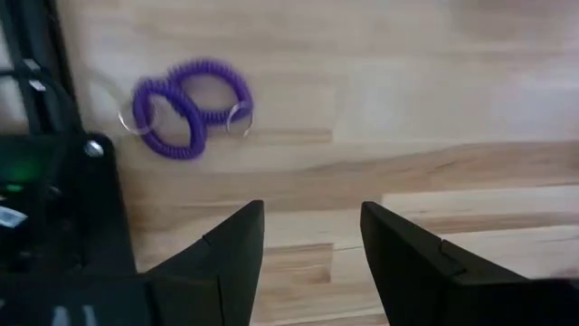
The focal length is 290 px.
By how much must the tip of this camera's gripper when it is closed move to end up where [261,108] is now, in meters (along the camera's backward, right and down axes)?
(-0.102, -0.032, -0.060)

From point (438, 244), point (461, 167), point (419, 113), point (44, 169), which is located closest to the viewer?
point (438, 244)

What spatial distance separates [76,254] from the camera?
7.45 inches

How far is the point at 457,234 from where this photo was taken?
0.28 meters

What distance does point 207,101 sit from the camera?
204 millimetres

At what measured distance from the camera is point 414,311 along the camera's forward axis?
0.235 feet

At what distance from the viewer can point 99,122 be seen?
0.20m

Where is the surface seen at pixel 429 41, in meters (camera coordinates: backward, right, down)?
(-0.215, 0.102, -0.092)

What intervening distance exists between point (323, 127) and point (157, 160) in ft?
0.41

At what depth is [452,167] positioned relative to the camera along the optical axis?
25.5cm

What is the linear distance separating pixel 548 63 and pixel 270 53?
228mm

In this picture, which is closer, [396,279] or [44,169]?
[396,279]

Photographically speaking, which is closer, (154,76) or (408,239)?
(408,239)

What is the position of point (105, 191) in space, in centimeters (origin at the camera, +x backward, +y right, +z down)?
(-18.9, -12.2, 1.7)

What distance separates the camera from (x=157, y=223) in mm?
226

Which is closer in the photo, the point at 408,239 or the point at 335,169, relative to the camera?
the point at 408,239

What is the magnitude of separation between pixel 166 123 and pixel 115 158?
1.57 inches

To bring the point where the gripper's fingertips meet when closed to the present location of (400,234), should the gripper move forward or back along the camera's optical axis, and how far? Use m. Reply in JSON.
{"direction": "back", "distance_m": 0.031}

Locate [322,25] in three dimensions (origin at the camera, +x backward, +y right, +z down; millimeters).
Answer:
(-199, 21, -96)

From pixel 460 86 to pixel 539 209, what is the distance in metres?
0.17

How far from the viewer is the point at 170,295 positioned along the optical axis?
0.120ft

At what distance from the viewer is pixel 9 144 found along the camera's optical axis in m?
0.17

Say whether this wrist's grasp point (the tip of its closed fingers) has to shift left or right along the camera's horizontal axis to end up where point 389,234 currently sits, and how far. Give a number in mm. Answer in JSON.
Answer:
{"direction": "right", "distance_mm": 18}

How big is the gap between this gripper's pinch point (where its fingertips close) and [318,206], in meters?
0.14

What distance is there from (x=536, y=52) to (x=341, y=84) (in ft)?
0.54

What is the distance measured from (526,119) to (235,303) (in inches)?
11.51

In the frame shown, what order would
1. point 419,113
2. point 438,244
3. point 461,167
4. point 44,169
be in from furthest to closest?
point 461,167 > point 419,113 > point 44,169 > point 438,244
